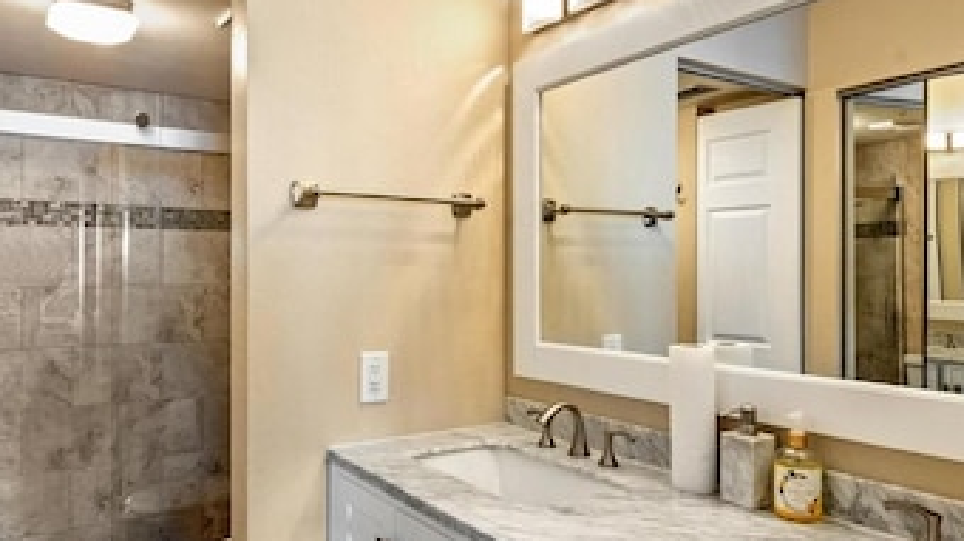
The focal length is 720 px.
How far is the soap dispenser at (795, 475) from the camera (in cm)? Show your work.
Endpoints: (796, 414), (796, 521)
True span ≈ 19.1 cm
Span in pixels = 521 - 414 = 107 px
Depth = focal length · true span / span in pixels = 720 · 19.1 / 107 = 128.5 cm
